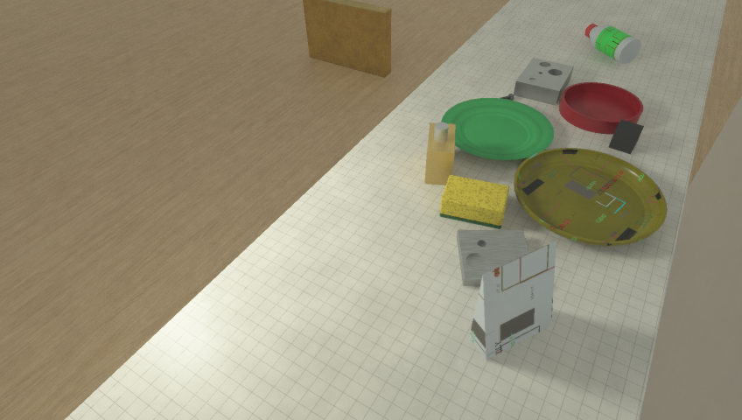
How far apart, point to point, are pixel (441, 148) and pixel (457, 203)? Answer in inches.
3.8
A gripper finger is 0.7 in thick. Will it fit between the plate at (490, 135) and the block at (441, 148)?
No
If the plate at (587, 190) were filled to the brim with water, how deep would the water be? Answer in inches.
0.7
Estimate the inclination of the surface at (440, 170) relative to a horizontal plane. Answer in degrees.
90
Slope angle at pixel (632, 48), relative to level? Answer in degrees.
90
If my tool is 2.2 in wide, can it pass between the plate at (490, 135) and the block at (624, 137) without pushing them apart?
Yes
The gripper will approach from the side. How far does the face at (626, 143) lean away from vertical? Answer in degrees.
0
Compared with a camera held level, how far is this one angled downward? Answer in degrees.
44
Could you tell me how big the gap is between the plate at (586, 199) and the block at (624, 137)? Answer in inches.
2.2
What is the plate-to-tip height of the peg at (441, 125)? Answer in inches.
0.9
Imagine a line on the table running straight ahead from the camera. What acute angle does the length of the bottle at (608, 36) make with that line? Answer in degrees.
20
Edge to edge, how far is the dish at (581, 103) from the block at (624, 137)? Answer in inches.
0.3
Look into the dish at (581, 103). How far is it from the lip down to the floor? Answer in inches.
0.8
